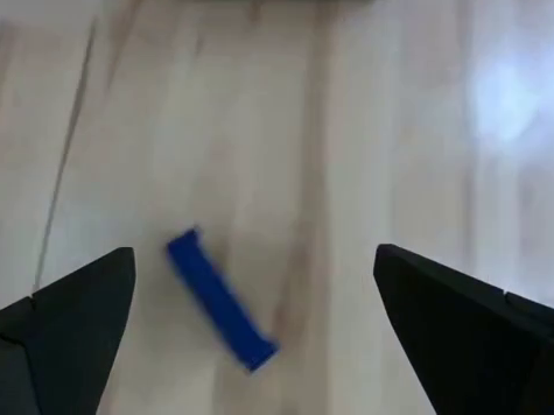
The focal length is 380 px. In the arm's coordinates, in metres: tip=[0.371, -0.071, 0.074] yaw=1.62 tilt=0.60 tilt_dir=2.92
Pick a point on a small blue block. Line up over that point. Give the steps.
Small blue block: pixel (221, 301)
Going straight down, the gripper lands at: (224, 277)
Offset right in the image ≈ -0.003 m
Offset up in the image ≈ -0.011 m
Image right, in the arm's axes = (cos(yaw), sin(yaw)) = (cos(1.62), sin(1.62)) = (-0.049, 0.999)
Image up, in the arm's axes = (-sin(yaw), cos(yaw)) = (-0.999, -0.049)
Move = offset right × image right + offset up × image up = -0.003 × (-0.049, 0.999) + (-0.011) × (-0.999, -0.049) = (0.011, -0.002) m
Goal = tip + move = (0.371, -0.071) + (0.011, -0.002) = (0.382, -0.073) m
Length of the move = √(0.011² + (-0.002)²) = 0.011 m
Lined up before moving (within 0.02 m)? 0.011 < 0.02, so yes
